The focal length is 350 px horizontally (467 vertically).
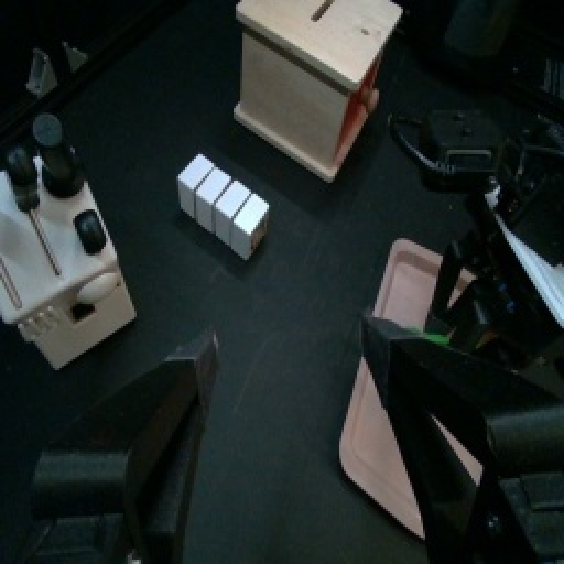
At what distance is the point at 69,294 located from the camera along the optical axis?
0.260 m

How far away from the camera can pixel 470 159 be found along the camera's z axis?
219 millimetres

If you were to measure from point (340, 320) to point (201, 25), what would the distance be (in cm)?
44.0

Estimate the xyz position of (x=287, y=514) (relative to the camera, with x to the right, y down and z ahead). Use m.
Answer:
(0.004, 0.147, 0.293)

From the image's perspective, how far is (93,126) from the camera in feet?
1.459

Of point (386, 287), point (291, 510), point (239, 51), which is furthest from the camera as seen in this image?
point (239, 51)

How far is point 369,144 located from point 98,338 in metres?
0.393

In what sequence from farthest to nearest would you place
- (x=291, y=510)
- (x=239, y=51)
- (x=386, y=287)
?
(x=239, y=51), (x=386, y=287), (x=291, y=510)

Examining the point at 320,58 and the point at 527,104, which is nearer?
the point at 320,58

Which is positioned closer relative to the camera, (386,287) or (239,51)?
(386,287)

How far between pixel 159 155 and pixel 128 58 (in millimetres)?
162

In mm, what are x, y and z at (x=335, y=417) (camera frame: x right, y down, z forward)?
(51, 96, 332)

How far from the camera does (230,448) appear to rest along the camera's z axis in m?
0.309

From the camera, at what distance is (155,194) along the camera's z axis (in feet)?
1.356

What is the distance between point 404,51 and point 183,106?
15.51 inches

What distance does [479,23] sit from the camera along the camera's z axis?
0.546m

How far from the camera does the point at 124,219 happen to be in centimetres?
39.4

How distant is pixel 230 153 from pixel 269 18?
0.129m

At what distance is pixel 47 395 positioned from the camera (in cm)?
30.9

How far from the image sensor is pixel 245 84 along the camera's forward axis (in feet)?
1.454

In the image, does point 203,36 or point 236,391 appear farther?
point 203,36

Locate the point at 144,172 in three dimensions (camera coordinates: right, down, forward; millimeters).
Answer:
(-171, -103, 424)

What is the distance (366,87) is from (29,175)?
1.282 ft
